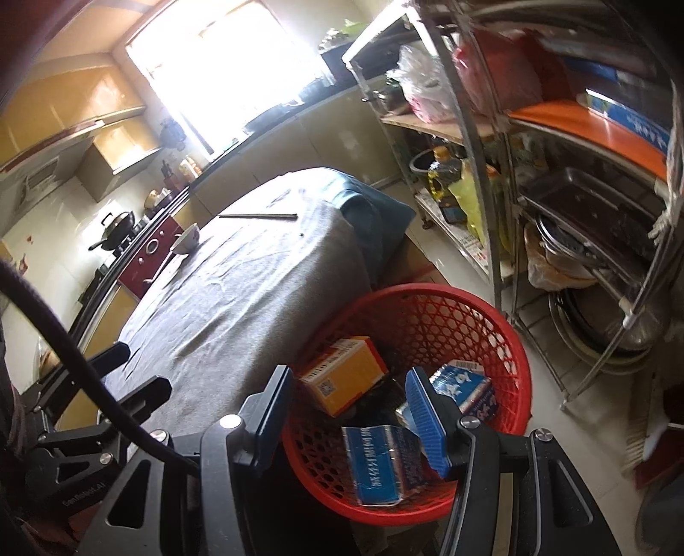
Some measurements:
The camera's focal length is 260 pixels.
Input: Need to know the nearer one: the surface at (320, 359) or the surface at (244, 149). Tell me briefly.
Output: The surface at (320, 359).
Input: Say the depth of the surface at (491, 490). Round it. Tell me briefly.
Output: The camera is 2 in from the surface at (491, 490).
Input: What's the distance to the surface at (359, 261) from the camera position? Round it. Tell me briefly.
Output: About 12 in from the camera.
Input: Depth of the surface at (137, 269) from the viewer? Round it. Tell me briefly.
Output: About 35 in from the camera.
Input: Of the surface at (369, 312) and the surface at (196, 288), is the latter farther from the camera?
Output: Yes.
